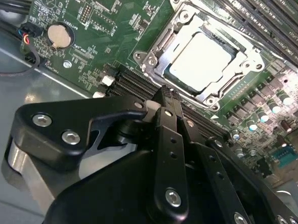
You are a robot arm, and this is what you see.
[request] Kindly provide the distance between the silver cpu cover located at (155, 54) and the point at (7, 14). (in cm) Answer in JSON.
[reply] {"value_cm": 14.3}
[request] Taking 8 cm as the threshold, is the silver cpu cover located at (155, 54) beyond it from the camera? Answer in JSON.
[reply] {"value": true}
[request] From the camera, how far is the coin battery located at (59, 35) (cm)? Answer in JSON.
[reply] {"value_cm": 17.2}
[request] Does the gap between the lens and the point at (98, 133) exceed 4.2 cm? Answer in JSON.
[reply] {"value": true}
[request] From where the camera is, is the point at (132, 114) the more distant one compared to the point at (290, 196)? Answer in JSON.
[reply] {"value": false}
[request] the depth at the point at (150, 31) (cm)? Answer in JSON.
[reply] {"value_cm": 16.9}
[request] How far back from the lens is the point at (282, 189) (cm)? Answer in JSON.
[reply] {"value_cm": 22.0}
